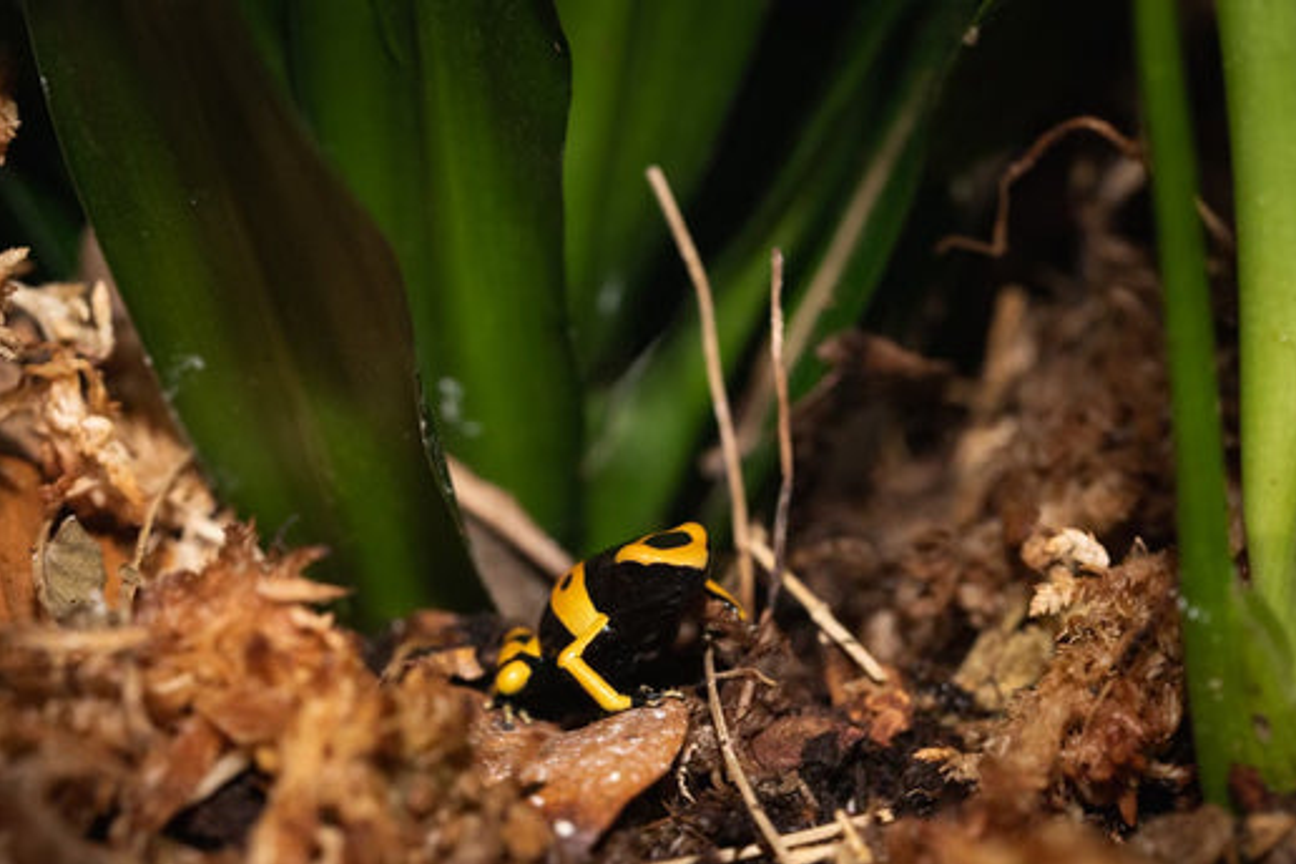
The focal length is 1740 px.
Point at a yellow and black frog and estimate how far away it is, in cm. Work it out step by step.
Location: (611, 626)
Endpoints: (508, 704), (709, 551)
Span in pixels = √((709 − 508)² + (704 − 551)²) = 253 px
Real span ≈ 3.2 cm
Depth = focal length × real span / span in pixels = 1740 × 3.2 / 253 = 22.0 cm
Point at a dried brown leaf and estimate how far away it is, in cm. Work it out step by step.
Location: (604, 769)
Endpoints: (543, 815), (686, 707)
Span in pixels = √((686 − 543)² + (815 − 707)²) = 179 px
Real span ≈ 2.0 cm
Depth = focal length × real span / span in pixels = 1740 × 2.0 / 179 = 19.4 cm
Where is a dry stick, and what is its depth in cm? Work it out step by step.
Location: (709, 370)
Endpoints: (654, 164), (749, 606)
Span in pixels = √((749 − 654)² + (606 − 164)²) = 452 px
Real span ≈ 5.8 cm
Depth = focal length × real span / span in pixels = 1740 × 5.8 / 452 = 22.3 cm
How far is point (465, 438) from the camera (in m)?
0.22
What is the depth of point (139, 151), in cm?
19.4
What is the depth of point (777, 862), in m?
0.19
